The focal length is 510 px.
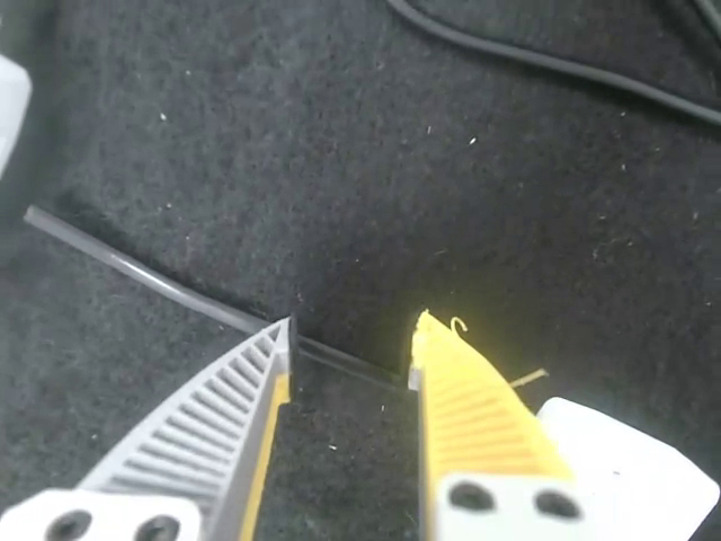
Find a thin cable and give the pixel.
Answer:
(145, 281)

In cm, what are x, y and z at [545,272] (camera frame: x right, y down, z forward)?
(5.3, 0.3, 13.7)

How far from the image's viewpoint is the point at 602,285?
0.139m

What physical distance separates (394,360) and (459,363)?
42mm

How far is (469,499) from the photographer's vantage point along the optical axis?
0.074 metres

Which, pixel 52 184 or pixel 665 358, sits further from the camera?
pixel 665 358

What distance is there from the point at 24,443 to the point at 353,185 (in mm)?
112

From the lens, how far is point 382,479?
0.487 ft

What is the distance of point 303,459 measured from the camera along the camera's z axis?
0.476 feet

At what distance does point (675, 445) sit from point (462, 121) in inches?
4.57

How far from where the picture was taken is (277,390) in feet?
0.343

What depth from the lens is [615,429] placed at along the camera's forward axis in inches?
5.33

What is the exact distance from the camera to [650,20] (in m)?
0.125

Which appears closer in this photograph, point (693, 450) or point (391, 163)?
point (391, 163)

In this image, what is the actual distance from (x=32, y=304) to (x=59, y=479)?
0.165 ft

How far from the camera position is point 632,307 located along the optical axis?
0.142 m

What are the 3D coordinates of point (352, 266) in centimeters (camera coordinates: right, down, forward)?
(0.1, 0.1, 13.4)
